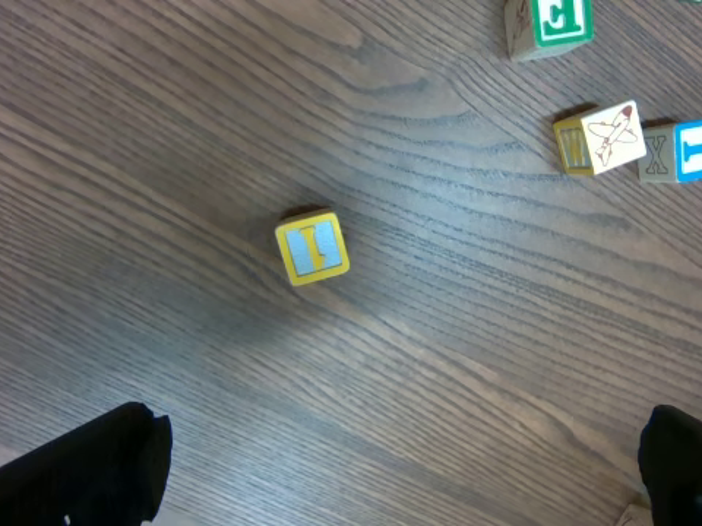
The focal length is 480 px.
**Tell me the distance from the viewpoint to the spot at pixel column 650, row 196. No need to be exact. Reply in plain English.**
Maybe 27 cm.

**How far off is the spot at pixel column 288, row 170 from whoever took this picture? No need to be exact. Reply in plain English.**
About 25 cm.

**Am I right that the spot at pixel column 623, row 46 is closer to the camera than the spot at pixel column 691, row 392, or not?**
yes

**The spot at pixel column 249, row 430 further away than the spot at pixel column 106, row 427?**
yes

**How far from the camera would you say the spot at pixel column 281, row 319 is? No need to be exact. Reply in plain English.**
It's about 26 cm away.

